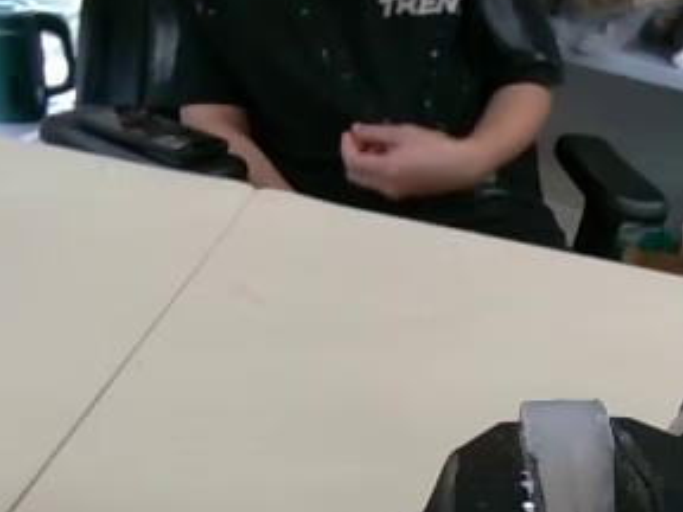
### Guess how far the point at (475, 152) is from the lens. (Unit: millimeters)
1053 mm

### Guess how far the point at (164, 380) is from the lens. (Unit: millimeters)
442 mm

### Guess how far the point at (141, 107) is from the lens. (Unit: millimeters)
1115 mm

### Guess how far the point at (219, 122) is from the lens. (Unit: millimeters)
1083 mm

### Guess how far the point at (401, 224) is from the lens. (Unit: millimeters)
649 mm

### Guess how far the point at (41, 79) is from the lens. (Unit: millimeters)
1558 mm

